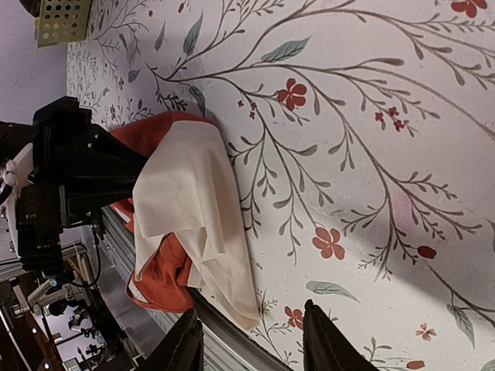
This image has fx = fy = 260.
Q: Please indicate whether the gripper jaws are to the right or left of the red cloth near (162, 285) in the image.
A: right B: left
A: A
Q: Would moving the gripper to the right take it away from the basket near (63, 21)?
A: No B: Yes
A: B
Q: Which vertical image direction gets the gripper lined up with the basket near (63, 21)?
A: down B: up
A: B
